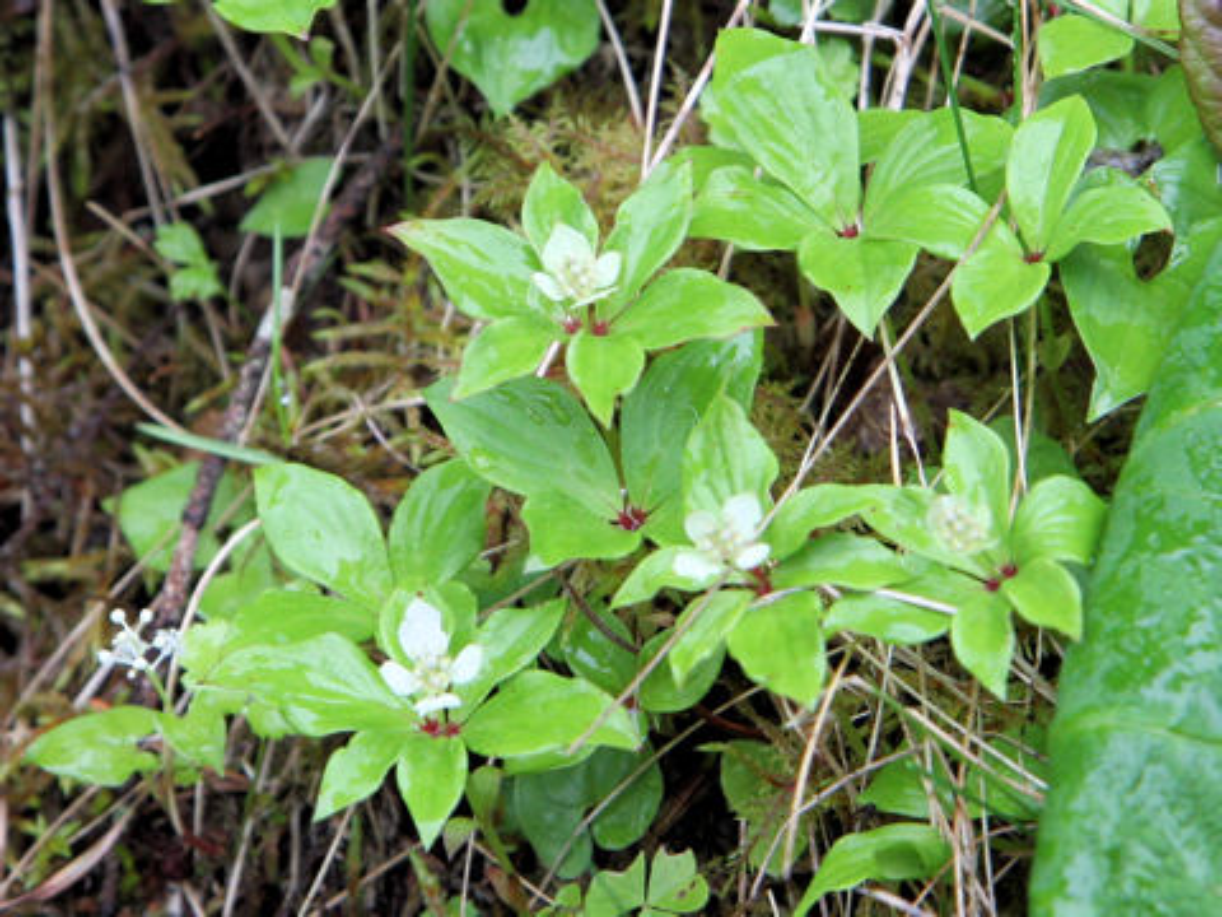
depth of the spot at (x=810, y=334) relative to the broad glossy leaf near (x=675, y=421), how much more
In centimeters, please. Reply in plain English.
Something like 7.5cm.
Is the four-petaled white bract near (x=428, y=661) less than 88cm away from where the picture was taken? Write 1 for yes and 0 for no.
1
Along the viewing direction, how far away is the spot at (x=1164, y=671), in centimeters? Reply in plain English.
The spot at (x=1164, y=671) sits about 33.8cm away.
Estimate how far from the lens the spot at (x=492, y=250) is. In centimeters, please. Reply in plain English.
39.6cm.
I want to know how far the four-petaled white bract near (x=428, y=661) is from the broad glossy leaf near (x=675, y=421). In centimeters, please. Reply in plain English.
That's roughly 7.6cm.
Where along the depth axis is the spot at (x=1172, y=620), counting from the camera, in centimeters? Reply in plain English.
Close to 34.2cm.
